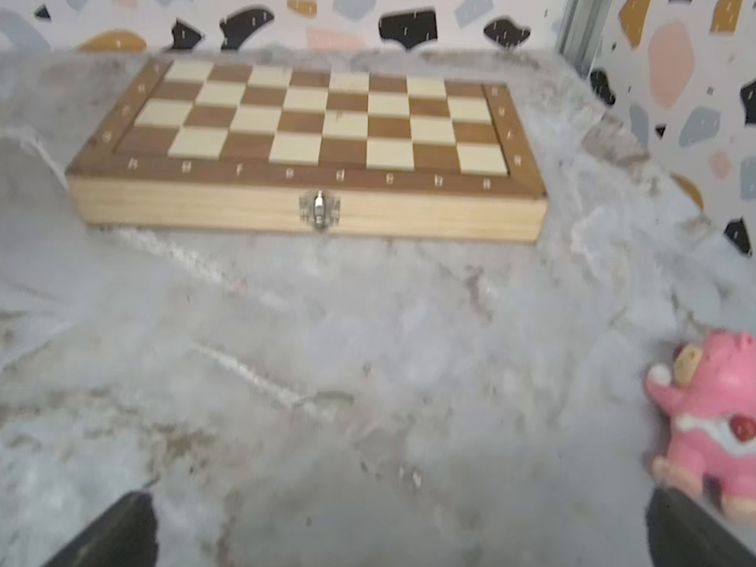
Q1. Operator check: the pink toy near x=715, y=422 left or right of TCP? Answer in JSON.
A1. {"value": "right"}

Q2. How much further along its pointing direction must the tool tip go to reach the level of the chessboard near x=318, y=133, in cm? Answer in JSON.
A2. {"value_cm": 21.4}

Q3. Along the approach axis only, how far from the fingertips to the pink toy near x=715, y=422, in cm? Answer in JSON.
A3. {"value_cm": 7.3}

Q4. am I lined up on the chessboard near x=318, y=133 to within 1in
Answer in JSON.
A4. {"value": false}

